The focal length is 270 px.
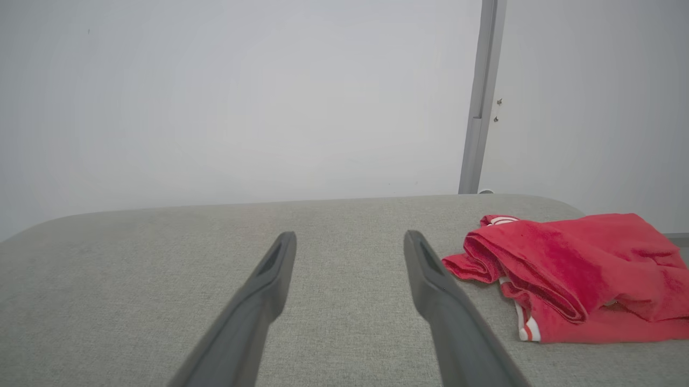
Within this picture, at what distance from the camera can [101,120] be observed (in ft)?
1.98

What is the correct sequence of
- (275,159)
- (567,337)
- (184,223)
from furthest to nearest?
1. (275,159)
2. (184,223)
3. (567,337)

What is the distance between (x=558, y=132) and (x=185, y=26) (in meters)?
0.91

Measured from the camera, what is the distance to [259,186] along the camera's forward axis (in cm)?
67.7

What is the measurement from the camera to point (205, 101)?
0.59 m

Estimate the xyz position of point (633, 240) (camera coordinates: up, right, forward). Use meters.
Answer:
(-0.050, 0.307, 0.266)

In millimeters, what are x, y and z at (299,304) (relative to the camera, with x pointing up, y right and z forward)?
(-115, -45, 272)

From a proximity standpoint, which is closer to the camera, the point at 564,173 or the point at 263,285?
the point at 263,285

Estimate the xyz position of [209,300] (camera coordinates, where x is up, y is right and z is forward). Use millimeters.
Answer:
(-117, -146, 287)

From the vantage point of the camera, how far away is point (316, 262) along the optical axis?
0.33m

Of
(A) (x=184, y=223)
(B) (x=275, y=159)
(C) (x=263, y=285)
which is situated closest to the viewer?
(C) (x=263, y=285)

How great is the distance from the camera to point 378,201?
467 mm

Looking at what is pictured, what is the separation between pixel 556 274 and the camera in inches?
9.68

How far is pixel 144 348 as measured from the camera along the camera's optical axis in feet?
0.80

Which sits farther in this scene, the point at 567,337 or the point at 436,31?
the point at 436,31

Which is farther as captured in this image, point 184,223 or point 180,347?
point 184,223

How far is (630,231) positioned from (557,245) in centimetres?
10.5

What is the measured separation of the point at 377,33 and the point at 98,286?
2.009ft

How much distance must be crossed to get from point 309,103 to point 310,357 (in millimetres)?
501

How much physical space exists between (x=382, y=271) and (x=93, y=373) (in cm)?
29.4

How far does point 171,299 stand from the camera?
0.965 feet

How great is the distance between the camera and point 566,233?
0.854 ft

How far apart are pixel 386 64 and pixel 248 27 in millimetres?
288
